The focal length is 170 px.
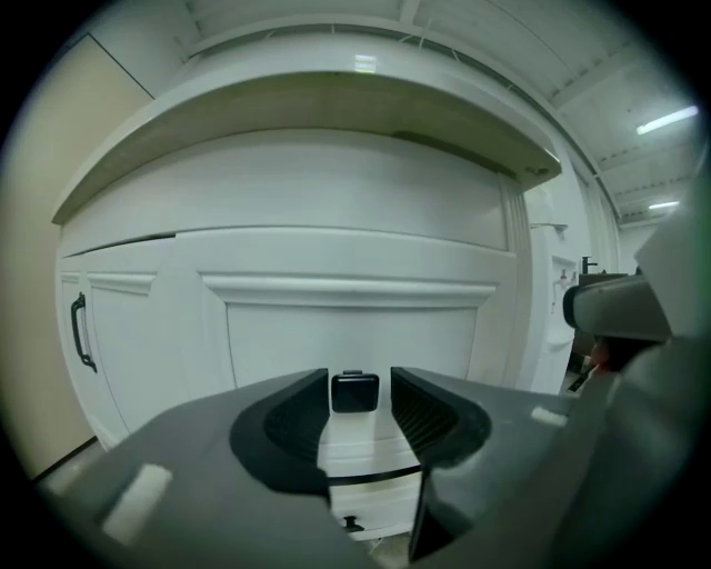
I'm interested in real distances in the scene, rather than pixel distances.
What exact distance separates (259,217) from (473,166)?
0.21 meters

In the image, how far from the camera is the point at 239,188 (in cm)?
10.7

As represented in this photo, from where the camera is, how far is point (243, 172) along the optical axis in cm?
10.7

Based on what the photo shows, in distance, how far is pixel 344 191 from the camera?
0.12 metres

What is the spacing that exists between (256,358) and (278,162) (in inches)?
6.14

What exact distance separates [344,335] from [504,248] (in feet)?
0.57

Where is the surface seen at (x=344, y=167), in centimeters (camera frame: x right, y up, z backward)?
(-1.0, 9.3, -11.6)

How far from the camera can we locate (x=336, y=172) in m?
0.12

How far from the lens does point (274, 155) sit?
0.11 meters

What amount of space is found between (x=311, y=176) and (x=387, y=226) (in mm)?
70

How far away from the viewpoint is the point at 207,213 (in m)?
0.10

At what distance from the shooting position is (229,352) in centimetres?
11.2

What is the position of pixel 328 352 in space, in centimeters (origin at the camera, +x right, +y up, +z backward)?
(-2.1, -5.0, -11.6)

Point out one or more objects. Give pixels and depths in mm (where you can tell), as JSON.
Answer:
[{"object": "drawer", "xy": [363, 445]}, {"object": "small black square knob", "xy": [357, 397]}, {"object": "white cabinet", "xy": [332, 188], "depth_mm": 116}, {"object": "tall black bar handle", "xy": [76, 325]}]

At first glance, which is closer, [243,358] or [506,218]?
[243,358]

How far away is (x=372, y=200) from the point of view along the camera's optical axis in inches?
4.70

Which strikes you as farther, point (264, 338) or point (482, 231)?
point (482, 231)
